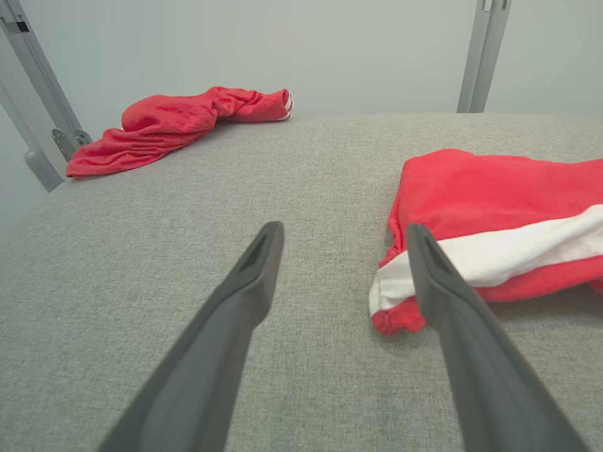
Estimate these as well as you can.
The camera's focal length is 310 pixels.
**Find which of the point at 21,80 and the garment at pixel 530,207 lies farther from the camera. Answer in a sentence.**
The point at 21,80 is further.

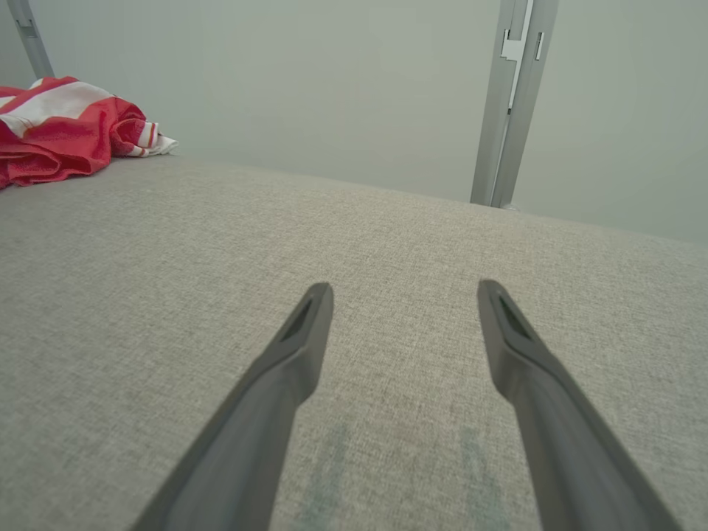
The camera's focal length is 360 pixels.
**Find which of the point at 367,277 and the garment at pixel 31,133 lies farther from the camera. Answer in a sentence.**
The garment at pixel 31,133 is further.

